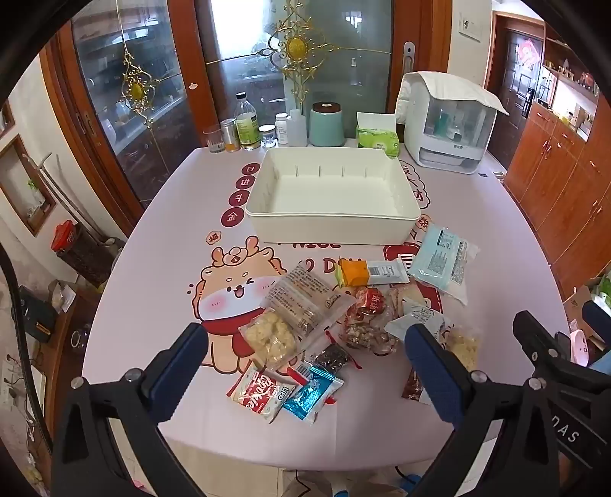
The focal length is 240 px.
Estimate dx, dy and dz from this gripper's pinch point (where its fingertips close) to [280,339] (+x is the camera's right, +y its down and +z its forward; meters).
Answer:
(-0.034, 0.082, 0.194)

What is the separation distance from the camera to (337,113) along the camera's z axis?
0.593m

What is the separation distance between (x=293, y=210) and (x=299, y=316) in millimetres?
265

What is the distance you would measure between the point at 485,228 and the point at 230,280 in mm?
608

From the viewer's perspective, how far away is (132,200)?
104.7 cm

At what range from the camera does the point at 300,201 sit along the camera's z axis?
53.2 cm

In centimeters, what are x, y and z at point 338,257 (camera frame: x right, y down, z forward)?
(6.4, -0.3, 43.6)

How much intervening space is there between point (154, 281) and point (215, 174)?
1.234 feet

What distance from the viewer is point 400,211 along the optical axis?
474 mm

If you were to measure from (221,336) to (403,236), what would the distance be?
0.370 meters

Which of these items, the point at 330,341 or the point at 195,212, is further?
the point at 195,212

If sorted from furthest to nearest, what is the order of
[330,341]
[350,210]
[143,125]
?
[143,125] → [350,210] → [330,341]

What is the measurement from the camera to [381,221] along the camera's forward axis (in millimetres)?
383

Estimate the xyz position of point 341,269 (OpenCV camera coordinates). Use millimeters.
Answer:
(64, 18, 400)

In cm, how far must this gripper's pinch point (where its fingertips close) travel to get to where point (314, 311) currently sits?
20.4

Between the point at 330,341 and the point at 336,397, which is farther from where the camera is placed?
the point at 330,341

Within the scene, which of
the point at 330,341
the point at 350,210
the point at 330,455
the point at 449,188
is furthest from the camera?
the point at 449,188

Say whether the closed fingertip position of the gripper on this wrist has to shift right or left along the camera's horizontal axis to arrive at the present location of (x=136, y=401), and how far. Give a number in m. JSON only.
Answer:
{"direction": "left", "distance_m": 0.053}

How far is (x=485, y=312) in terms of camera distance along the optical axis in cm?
34.1

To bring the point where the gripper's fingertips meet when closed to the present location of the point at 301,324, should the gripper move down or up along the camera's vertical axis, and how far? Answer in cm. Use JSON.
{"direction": "down", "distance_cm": 5.9}

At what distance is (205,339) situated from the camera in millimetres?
100

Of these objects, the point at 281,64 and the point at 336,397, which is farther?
the point at 281,64

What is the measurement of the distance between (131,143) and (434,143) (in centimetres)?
121.5

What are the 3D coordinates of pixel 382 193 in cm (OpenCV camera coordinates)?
(19.4, -16.1, 54.0)

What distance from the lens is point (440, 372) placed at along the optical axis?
0.228 ft

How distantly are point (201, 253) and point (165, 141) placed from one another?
2.349ft

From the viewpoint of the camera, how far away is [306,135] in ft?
2.234
